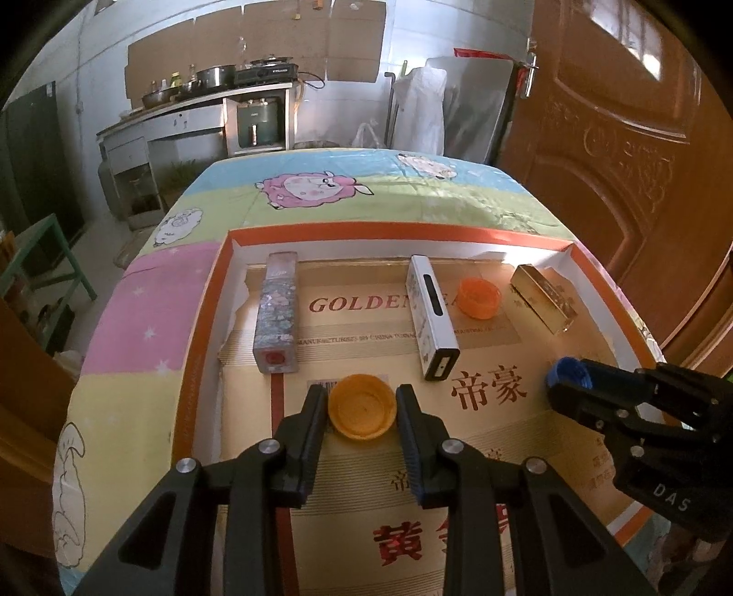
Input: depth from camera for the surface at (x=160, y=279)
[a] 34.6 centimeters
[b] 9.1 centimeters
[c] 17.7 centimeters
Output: c
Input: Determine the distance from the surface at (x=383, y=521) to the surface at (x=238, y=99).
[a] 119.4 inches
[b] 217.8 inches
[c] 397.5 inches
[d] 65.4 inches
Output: d
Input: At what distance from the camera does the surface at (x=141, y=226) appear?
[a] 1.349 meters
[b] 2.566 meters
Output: a
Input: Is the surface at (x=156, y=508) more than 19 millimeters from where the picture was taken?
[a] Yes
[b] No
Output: a
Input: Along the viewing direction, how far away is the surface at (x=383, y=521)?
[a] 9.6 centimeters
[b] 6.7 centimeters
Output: a
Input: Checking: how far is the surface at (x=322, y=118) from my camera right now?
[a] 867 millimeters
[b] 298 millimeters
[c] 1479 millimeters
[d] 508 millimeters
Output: c
